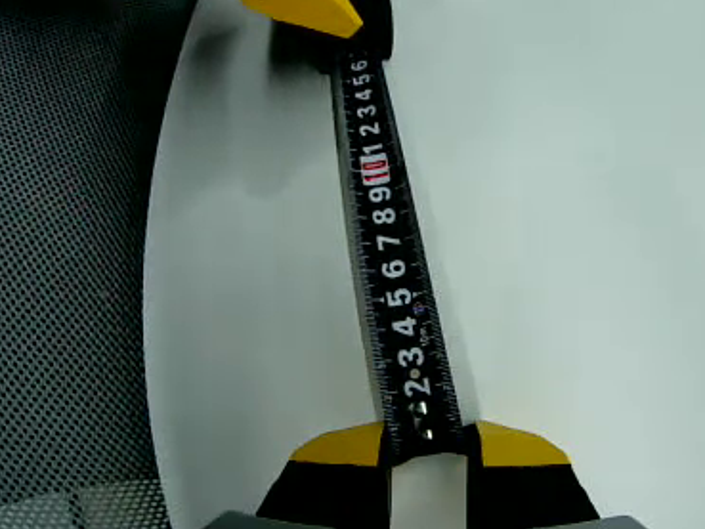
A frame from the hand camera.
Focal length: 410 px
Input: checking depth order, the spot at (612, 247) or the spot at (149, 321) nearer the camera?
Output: Should be the spot at (612, 247).
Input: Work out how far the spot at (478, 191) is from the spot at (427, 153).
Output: That's roughly 2.7 centimeters.
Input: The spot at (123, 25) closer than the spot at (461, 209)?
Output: No.
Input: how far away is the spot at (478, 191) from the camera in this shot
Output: The camera is 14.8 centimeters from the spot at (478, 191).
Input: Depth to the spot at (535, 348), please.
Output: The depth is 12.7 centimeters.
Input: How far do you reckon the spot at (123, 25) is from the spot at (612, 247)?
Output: 32.0 centimeters or so.
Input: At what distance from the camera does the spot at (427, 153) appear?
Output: Approximately 15.7 centimeters.
